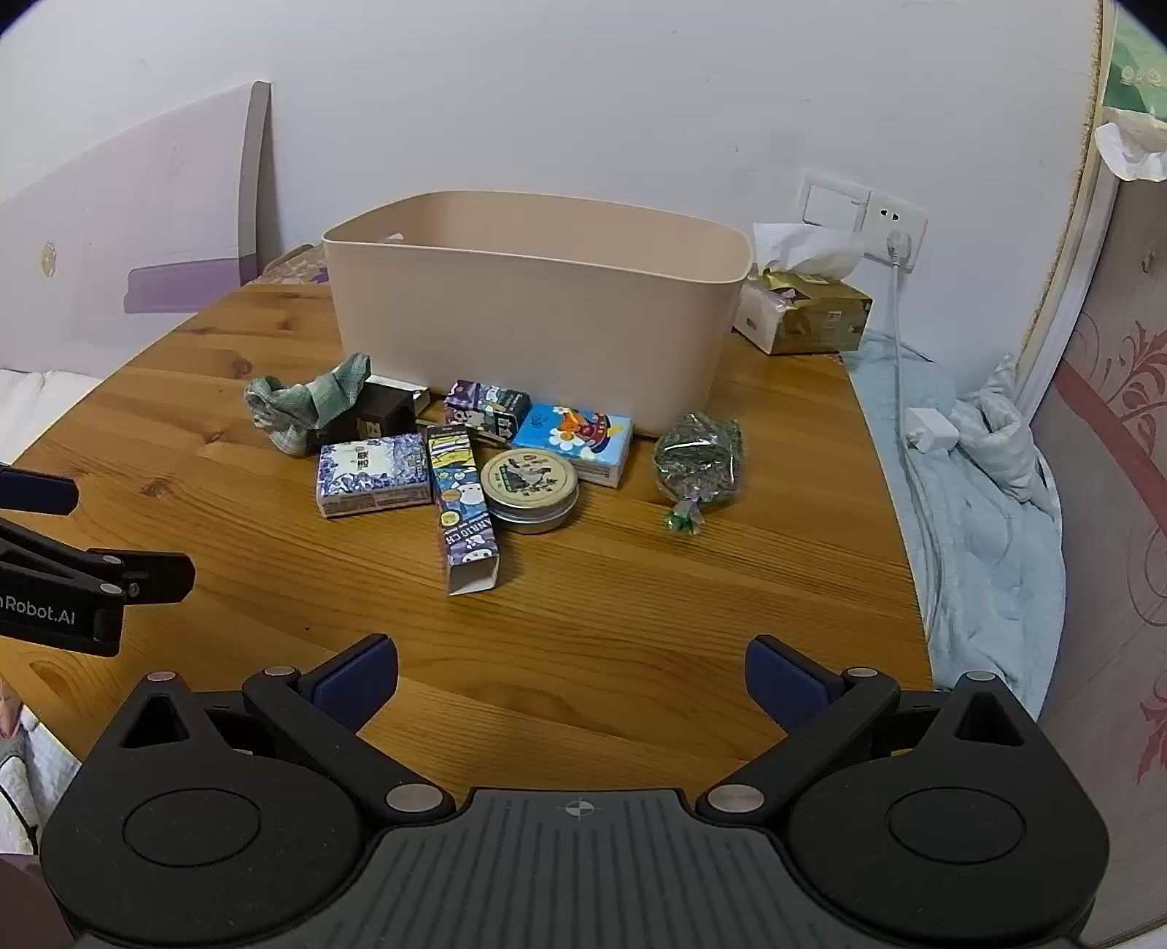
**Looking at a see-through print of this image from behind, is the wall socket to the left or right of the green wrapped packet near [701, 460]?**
left

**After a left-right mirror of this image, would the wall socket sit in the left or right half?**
left

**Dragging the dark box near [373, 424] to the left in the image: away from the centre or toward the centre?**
away from the centre

